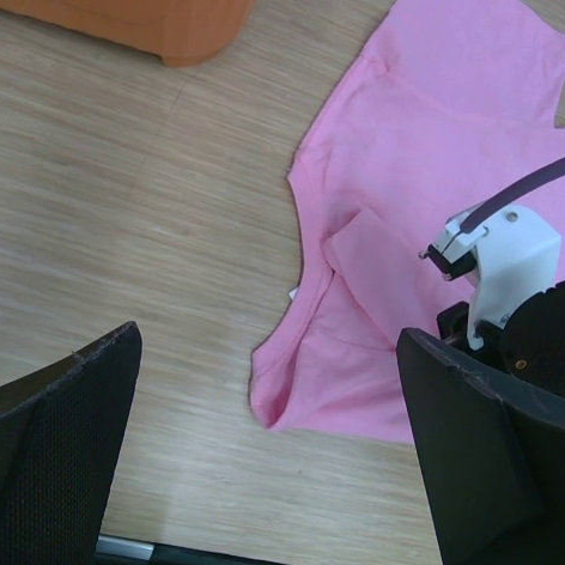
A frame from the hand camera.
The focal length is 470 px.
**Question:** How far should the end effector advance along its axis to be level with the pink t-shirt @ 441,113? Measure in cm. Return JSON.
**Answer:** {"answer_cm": 31.0}

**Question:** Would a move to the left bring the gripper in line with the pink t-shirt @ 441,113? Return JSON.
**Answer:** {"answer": false}

